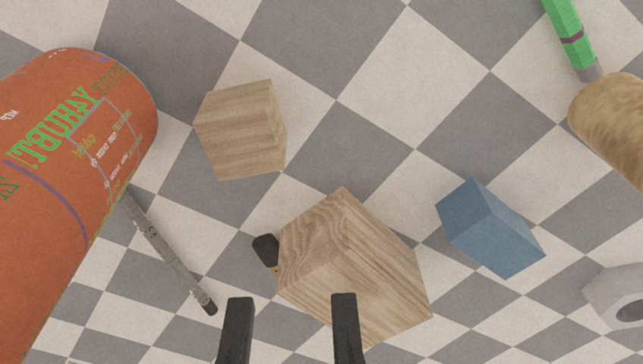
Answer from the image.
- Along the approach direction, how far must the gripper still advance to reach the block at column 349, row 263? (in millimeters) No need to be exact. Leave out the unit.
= 31
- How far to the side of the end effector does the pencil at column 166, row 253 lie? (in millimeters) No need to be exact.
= left by 74
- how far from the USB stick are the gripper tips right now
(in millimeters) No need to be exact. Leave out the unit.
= 83
